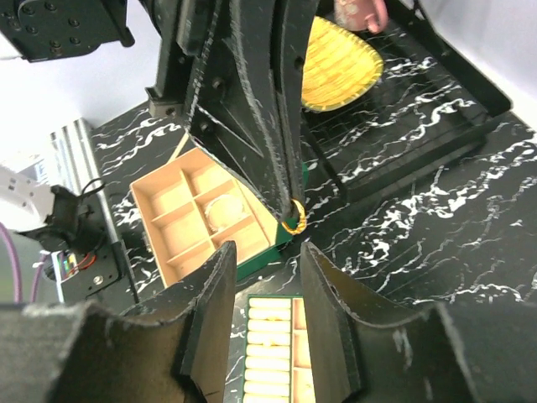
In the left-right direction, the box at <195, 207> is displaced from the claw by 5in to the left.
